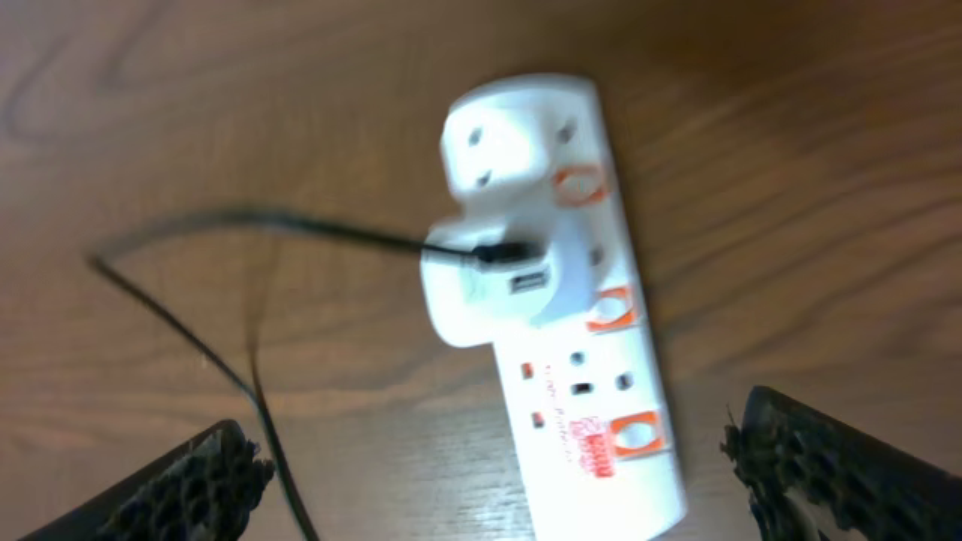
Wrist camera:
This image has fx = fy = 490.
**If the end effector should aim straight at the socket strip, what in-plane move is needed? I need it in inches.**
right 1 inch and up 1 inch

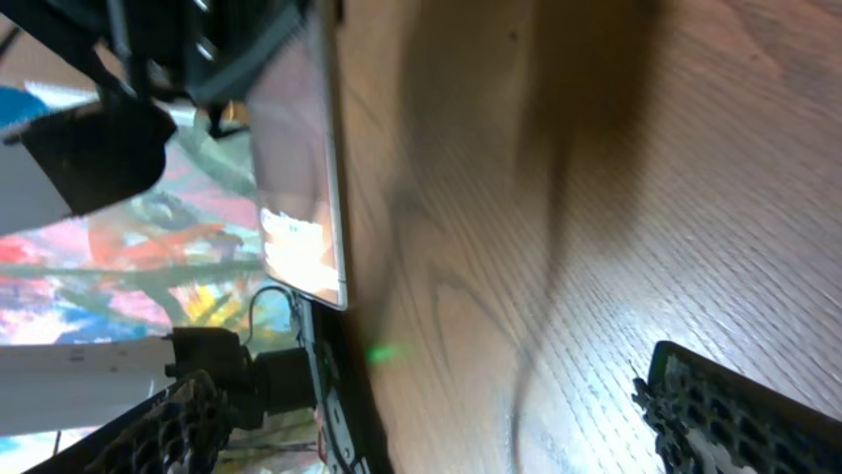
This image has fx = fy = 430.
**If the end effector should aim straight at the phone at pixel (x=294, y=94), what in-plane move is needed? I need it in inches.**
left 2 inches and up 2 inches

